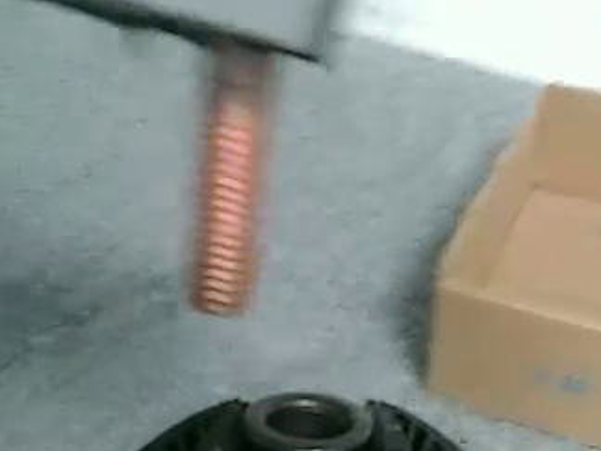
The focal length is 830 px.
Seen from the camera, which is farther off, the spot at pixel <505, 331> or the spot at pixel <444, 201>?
spot at pixel <444, 201>

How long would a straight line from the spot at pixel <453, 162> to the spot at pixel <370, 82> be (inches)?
3.8

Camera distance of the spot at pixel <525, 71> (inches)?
19.1

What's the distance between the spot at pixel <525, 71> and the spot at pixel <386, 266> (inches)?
8.1

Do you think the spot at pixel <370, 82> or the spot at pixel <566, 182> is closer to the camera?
spot at pixel <566, 182>

